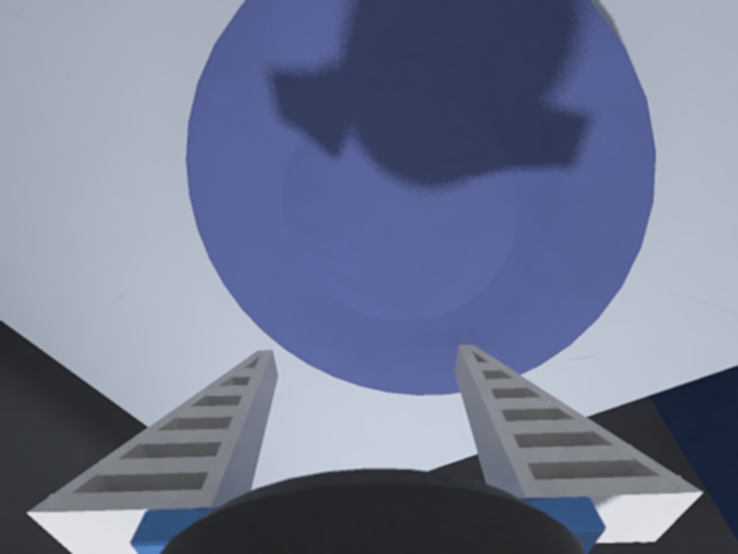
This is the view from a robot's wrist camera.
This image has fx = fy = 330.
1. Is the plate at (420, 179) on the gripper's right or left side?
right
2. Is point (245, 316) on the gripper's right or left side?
left
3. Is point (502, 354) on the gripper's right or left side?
right
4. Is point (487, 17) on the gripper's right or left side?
right
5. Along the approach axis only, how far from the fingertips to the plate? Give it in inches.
roughly 4.3 inches
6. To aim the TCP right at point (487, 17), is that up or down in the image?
up
